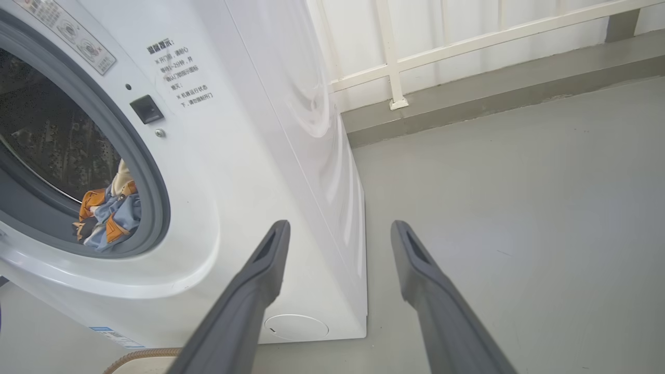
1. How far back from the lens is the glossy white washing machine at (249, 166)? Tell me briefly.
Around 23.7 cm.
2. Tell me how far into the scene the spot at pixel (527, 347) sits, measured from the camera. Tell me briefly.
Roughly 36.4 cm.
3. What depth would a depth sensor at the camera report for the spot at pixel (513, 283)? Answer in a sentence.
Its depth is about 44.6 cm.
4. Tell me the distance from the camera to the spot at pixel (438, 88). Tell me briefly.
Looks like 103.0 cm.
